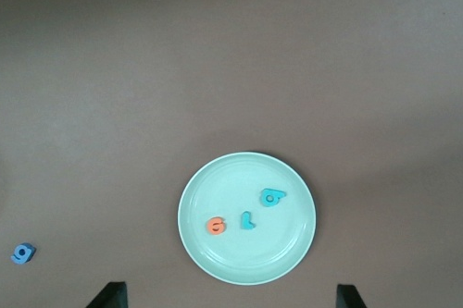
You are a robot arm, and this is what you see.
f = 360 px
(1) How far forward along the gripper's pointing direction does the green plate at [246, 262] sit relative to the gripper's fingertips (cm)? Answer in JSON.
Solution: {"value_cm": 36.7}
